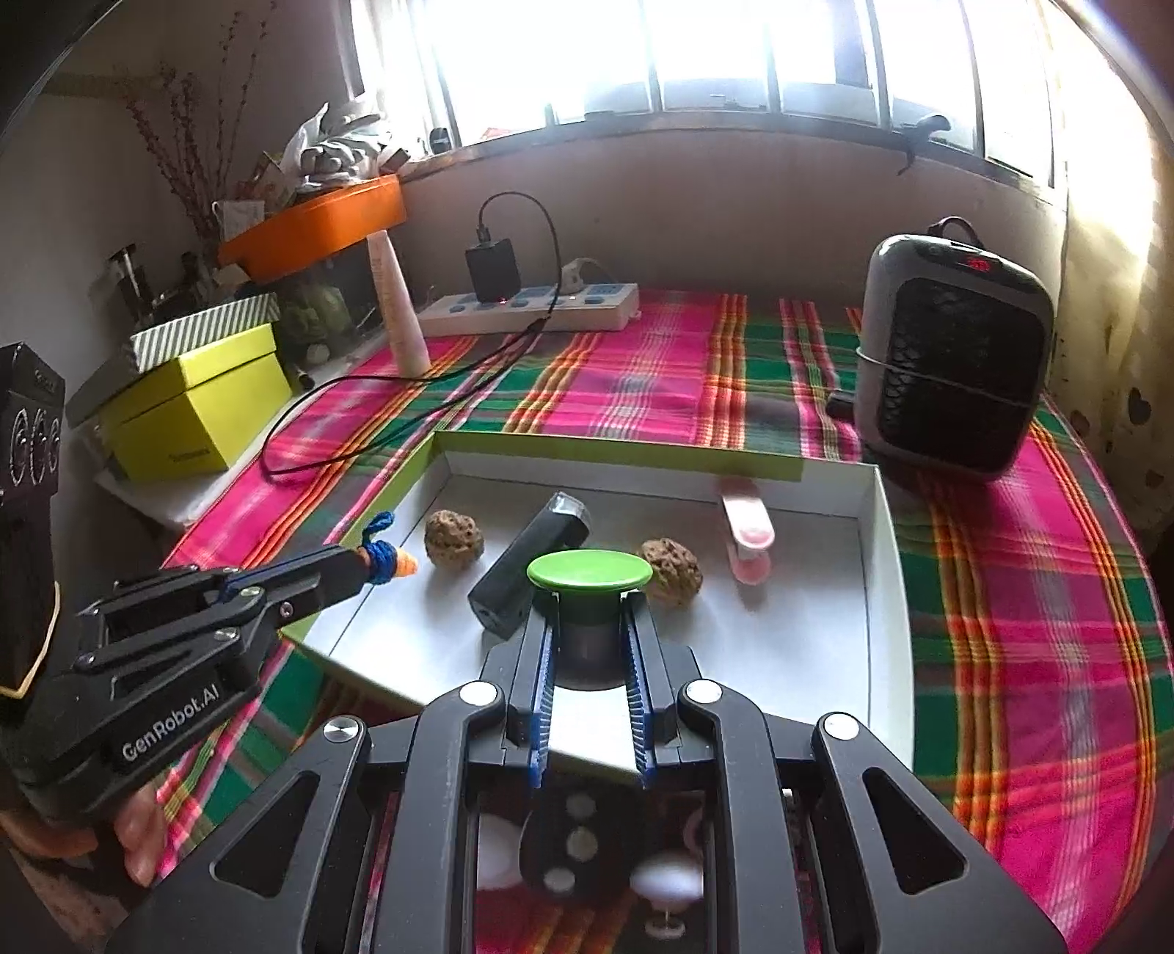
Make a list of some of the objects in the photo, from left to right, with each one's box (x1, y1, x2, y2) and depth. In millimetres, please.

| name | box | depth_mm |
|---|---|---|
| orange plastic lid | [218, 175, 406, 285] | 398 |
| white shallow box | [287, 432, 914, 778] | 163 |
| white power strip | [418, 284, 640, 338] | 402 |
| walnut | [424, 510, 484, 569] | 202 |
| black power adapter | [465, 227, 522, 303] | 434 |
| walnut | [641, 538, 703, 605] | 173 |
| pink clip | [720, 477, 775, 585] | 178 |

